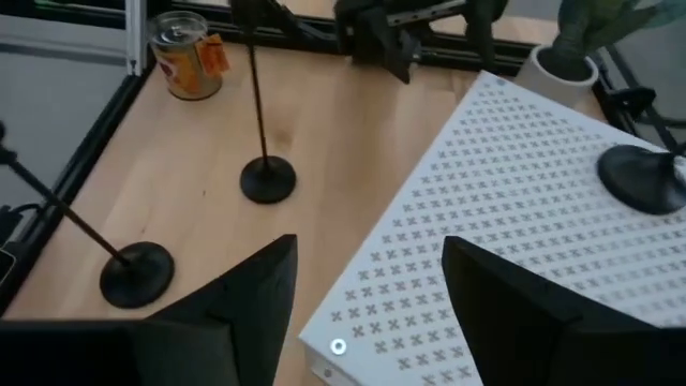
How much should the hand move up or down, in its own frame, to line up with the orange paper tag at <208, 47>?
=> 7.3 cm up.
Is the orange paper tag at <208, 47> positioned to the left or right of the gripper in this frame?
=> Left.
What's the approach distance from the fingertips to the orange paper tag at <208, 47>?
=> 38.3 cm.
